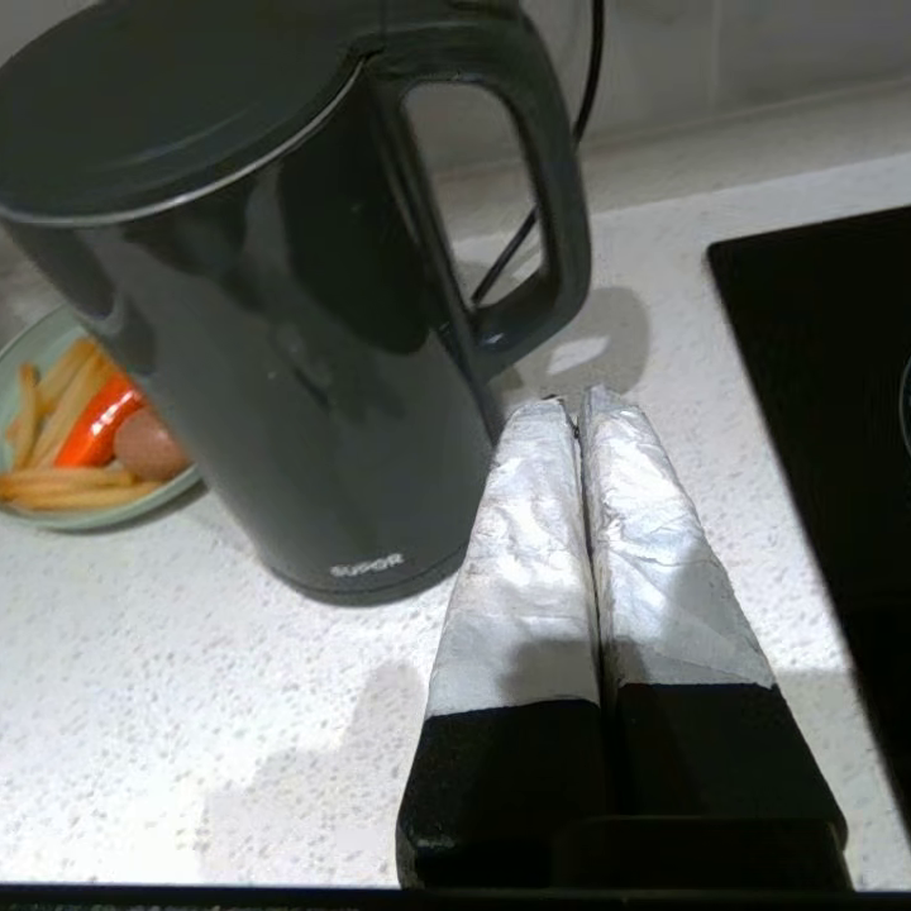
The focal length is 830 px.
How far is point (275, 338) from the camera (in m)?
0.265
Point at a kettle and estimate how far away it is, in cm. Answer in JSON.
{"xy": [186, 156], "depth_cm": 22.2}
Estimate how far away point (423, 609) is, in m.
0.402
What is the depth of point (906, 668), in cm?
34.4
